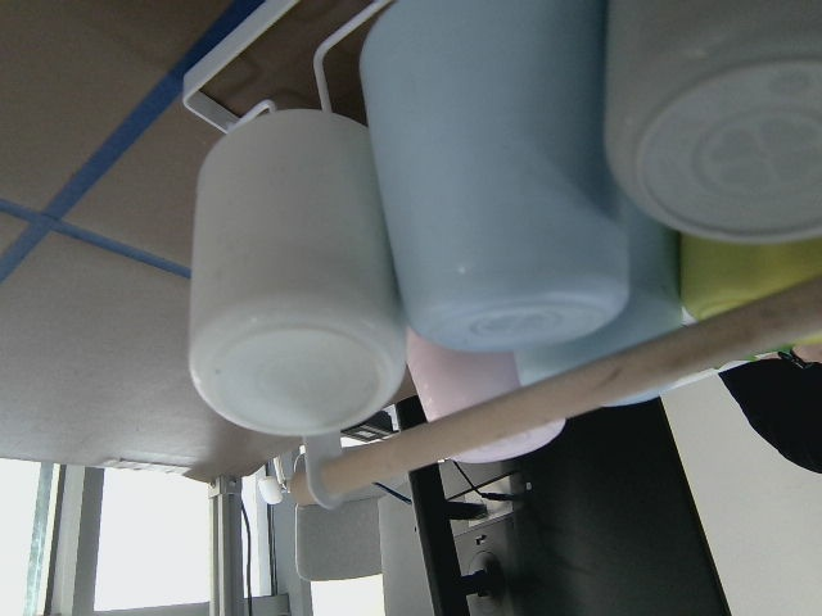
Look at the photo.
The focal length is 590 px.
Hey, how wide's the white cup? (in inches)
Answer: 2.1 in.
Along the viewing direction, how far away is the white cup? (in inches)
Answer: 5.5 in.
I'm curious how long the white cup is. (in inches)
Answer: 3.7 in.
